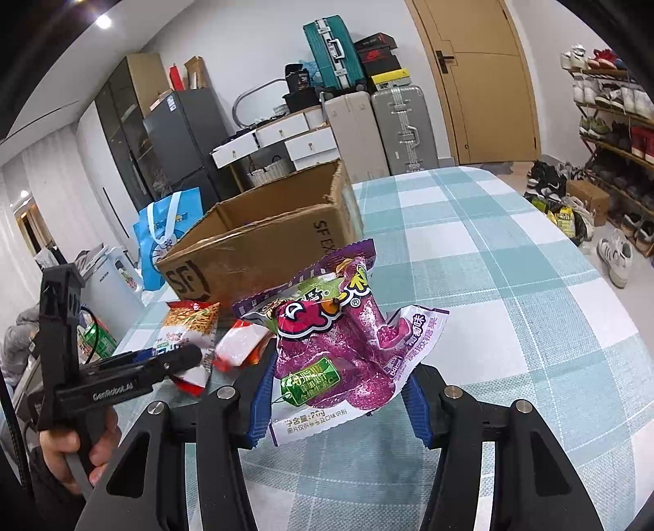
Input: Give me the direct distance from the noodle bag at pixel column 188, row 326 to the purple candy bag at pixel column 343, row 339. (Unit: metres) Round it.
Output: 0.16
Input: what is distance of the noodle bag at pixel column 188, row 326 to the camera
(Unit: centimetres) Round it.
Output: 20
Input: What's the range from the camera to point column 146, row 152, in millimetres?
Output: 1867
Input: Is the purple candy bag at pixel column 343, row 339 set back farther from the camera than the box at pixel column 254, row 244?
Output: nope
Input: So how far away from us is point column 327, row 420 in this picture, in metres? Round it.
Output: 0.09
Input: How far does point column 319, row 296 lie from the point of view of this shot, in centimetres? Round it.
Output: 12
